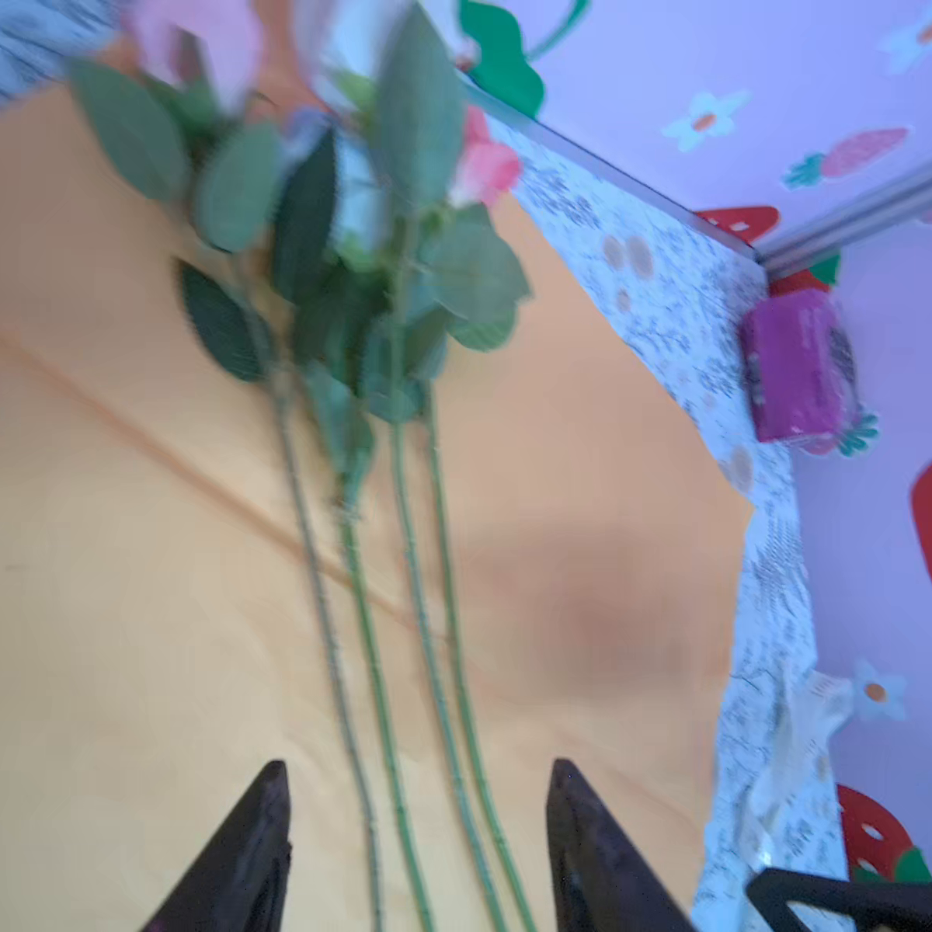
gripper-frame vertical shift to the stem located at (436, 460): 3.1cm down.
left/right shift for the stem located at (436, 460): 1.1cm to the right.
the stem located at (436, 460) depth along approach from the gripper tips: 20.7cm.
